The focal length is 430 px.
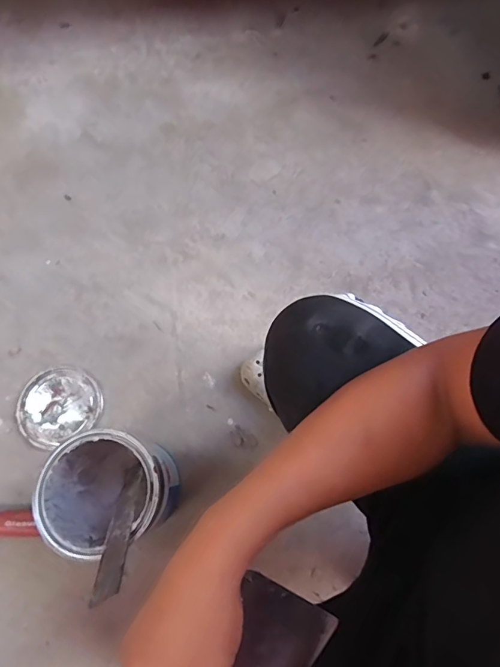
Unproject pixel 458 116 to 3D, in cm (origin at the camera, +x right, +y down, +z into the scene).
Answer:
(49.2, -51.3, 100.5)

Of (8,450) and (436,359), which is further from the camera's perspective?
(8,450)

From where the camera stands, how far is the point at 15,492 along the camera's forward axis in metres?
0.758

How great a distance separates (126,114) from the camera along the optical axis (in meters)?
0.999

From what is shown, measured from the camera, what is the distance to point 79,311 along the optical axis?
0.852 m

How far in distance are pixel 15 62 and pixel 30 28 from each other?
0.125 meters

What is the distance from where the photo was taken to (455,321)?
864mm

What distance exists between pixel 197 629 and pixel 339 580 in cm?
54.7

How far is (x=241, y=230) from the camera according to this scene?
922 millimetres

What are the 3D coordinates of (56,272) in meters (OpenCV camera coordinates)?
(-0.400, -0.126, 0.881)

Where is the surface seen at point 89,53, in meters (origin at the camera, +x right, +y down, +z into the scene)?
(-0.397, -0.692, 1.050)

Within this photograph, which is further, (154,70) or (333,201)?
(154,70)

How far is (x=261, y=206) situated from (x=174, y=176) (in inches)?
8.25

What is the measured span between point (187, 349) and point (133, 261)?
0.755 ft

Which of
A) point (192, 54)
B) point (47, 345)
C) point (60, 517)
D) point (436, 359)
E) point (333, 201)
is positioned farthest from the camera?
point (192, 54)

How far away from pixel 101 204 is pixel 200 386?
0.465 m

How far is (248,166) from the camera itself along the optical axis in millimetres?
965

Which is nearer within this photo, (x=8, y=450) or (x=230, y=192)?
(x=8, y=450)

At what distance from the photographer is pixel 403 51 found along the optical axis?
1.065 m

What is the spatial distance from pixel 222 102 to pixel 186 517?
35.76 inches

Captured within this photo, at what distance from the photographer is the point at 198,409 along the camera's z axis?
80.2 cm

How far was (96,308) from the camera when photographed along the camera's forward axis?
2.820ft

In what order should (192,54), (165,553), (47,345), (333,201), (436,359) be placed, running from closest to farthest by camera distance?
1. (436,359)
2. (165,553)
3. (47,345)
4. (333,201)
5. (192,54)
